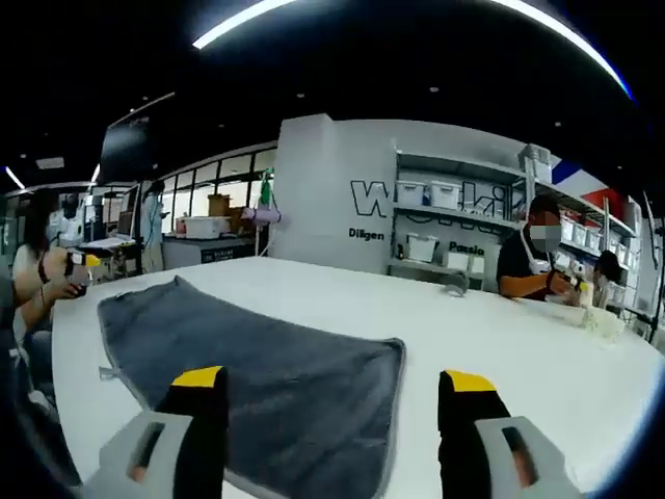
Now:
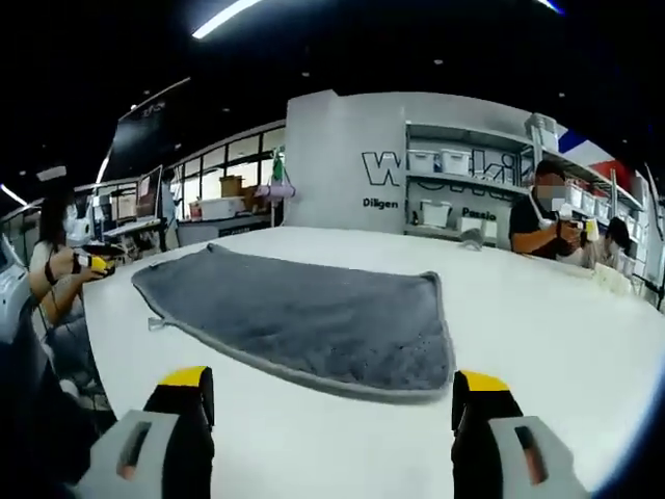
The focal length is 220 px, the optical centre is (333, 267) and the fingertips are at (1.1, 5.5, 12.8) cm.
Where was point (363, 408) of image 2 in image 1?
out of view
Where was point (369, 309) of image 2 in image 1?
[315, 391]
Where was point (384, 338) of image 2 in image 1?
[320, 435]
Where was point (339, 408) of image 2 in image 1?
out of view
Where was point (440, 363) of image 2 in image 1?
[372, 474]
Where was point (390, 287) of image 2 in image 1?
[348, 358]
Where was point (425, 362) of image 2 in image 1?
[354, 476]
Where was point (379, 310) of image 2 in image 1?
[328, 391]
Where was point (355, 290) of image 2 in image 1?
[310, 360]
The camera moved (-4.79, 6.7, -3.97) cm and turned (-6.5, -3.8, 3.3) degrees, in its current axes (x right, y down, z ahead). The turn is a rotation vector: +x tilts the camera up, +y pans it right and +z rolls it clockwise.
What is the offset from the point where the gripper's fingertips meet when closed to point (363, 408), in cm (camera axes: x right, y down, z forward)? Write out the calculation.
Match in image 1: out of view, so can't triangulate
Estimated depth ≈ 14.7 cm
Right of the camera ≈ 2.3 cm
Down from the camera ≈ 11.1 cm
Offset = (right, down, depth) - fingertips = (2.3, 11.1, 14.7) - (1.1, 5.5, 12.8) = (1.2, 5.6, 1.9) cm
Would closing now pinch that exact spot? no
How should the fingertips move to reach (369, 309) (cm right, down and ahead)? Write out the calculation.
Match in image 1: (315, 391)
Lens distortion: too large to triangulate
Estimated depth ≈ 29.4 cm
Right of the camera = (x - centre x) × depth / focal length = (369 - 333) × 29.4 / 220 = 4.8 cm
Down from the camera = (y - centre y) × depth / focal length = (309 - 267) × 29.4 / 220 = 5.6 cm
Offset = (right, down, depth) - fingertips = (4.8, 5.6, 29.4) - (1.1, 5.5, 12.8) = (3.7, 0.1, 16.6) cm
Would closing now pinch that exact spot? no
